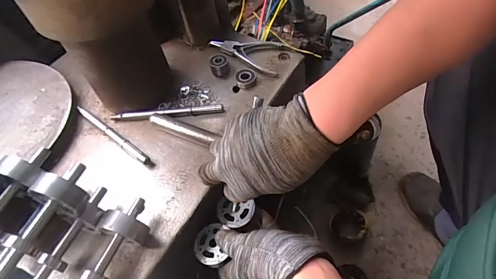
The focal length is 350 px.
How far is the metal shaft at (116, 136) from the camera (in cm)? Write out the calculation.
Edges: (76, 106), (152, 167)
Actual size across the line of sight ≈ 13.7 cm
Size in pixels = √((152 - 76)² + (167 - 106)²) = 97 px
Distance from the camera = focal length × actual size / size in pixels = 350 × 13.7 / 97 = 49.4 cm
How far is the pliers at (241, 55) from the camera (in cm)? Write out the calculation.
Edges: (209, 42), (287, 47)
Actual size across the line of sight ≈ 13.2 cm
Size in pixels = √((287 - 209)² + (47 - 42)²) = 78 px
Distance from the camera = focal length × actual size / size in pixels = 350 × 13.2 / 78 = 59.2 cm
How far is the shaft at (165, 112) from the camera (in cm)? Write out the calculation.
Edges: (111, 119), (224, 108)
Actual size across the line of sight ≈ 16.8 cm
Size in pixels = √((224 - 111)² + (119 - 108)²) = 114 px
Distance from the camera = focal length × actual size / size in pixels = 350 × 16.8 / 114 = 51.6 cm
